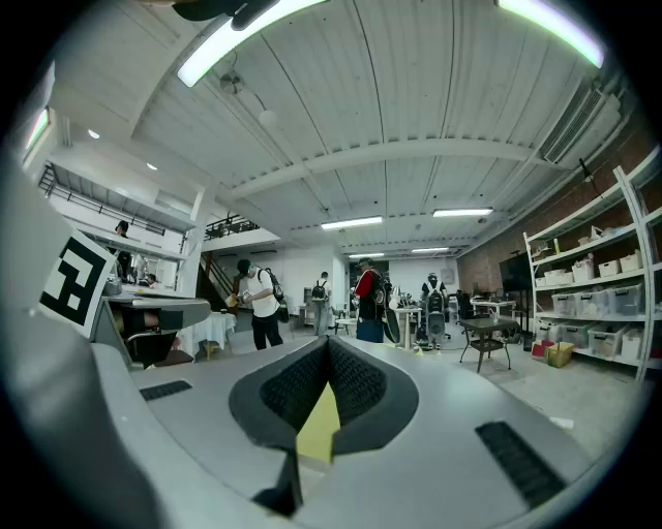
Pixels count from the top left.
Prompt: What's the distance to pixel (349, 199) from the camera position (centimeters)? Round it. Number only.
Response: 288

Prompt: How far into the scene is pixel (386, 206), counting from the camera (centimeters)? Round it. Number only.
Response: 301

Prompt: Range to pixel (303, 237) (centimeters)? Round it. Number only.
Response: 467

